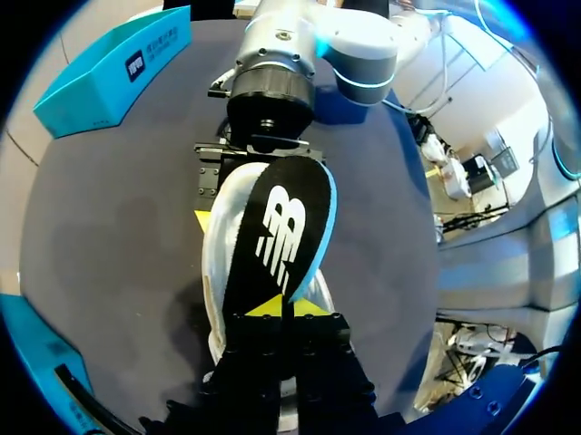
Please compute the straight-line distance between pixel (150,153) and pixel (315,262). [centimetres] Digits only. Answer: 28.0
From the camera, how far is pixel (315,262)? [centimetres] Digits only. Answer: 9.3
Depth reading at pixel (294,214)? [centimetres] Digits only. Answer: 10.0
Guess how far pixel (379,70) is from the lens. [centimetres] Digits only. Answer: 17.8
How far away from the viewer does pixel (438,178) sit? [centimetres] Digits only. Answer: 164.2
